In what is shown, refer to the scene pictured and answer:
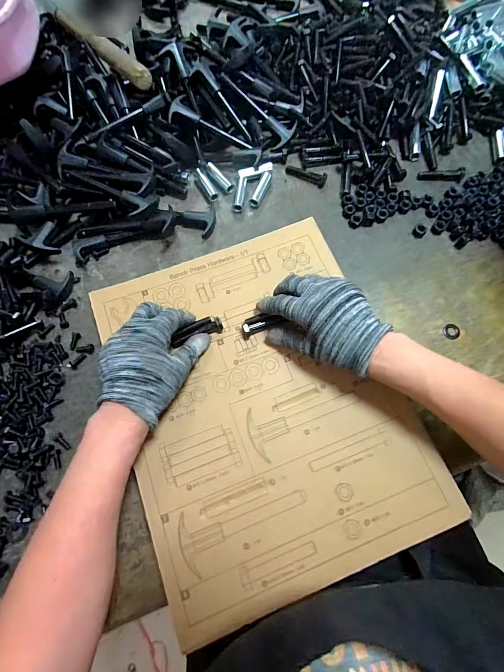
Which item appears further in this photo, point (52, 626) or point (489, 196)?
point (489, 196)

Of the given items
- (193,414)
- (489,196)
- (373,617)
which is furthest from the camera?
(489,196)

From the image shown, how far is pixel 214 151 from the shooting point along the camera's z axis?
0.506 meters

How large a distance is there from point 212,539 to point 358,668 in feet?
0.535

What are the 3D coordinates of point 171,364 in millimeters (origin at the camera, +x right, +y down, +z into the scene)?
(-81, 29, 337)

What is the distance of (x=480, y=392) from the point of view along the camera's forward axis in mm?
291

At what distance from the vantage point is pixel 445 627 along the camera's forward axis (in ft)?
0.674

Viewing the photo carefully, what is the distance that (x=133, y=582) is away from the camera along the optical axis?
0.333 m

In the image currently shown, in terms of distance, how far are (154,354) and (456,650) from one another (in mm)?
297

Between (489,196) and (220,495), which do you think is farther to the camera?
(489,196)

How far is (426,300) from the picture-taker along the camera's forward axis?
0.426m

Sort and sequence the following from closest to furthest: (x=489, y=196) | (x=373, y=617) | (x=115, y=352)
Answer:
(x=373, y=617) → (x=115, y=352) → (x=489, y=196)

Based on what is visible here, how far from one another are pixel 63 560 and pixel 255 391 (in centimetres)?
21.8

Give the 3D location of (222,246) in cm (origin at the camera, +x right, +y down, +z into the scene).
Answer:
(-4.1, -12.2, 45.8)

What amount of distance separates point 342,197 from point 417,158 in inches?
5.34

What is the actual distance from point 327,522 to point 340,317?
20.2cm

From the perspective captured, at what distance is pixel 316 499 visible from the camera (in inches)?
13.40

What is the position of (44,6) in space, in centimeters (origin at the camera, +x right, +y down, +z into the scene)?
(-36.2, -57.7, 58.9)

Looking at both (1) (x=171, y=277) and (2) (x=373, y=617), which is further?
(1) (x=171, y=277)

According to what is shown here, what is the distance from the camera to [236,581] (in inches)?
12.41

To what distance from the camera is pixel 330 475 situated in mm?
349

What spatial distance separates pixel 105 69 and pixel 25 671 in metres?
0.666

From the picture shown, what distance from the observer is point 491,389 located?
0.965 feet
